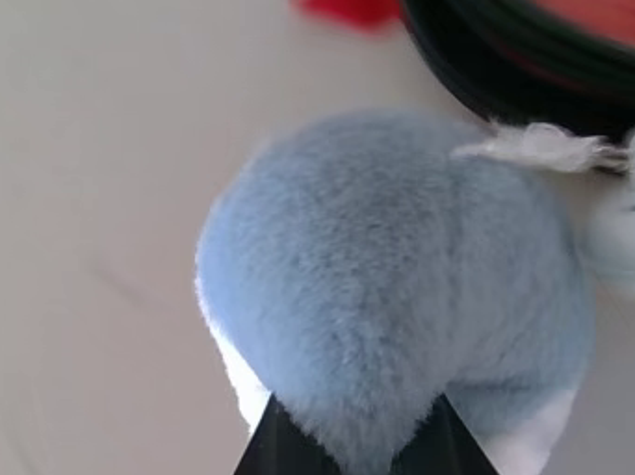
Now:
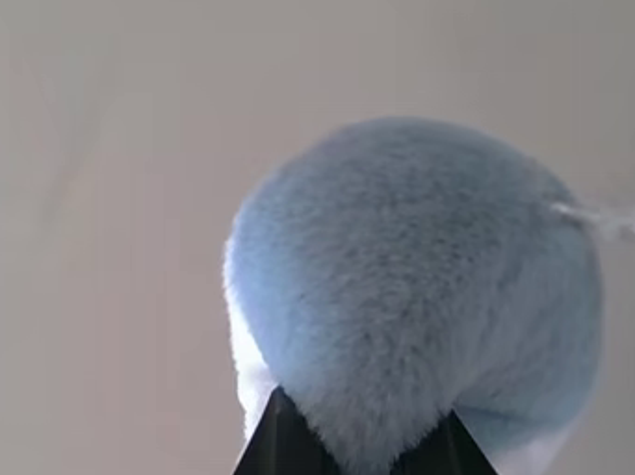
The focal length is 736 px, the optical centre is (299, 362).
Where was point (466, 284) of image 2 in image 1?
moved
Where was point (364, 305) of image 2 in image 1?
moved
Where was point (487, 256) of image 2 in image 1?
moved
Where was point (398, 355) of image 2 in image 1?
moved
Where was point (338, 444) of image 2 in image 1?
moved
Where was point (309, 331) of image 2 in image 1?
moved
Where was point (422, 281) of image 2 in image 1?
moved
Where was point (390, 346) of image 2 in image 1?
moved
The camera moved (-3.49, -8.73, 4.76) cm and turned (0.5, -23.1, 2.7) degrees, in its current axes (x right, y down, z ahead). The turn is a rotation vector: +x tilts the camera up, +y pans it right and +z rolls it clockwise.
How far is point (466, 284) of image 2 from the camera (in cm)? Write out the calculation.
Match in image 1: it moved, so can't triangulate
Depth by eye ≈ 11.2 cm
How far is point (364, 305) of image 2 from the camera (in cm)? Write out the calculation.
Match in image 1: it moved, so can't triangulate
Depth by eye ≈ 10.9 cm
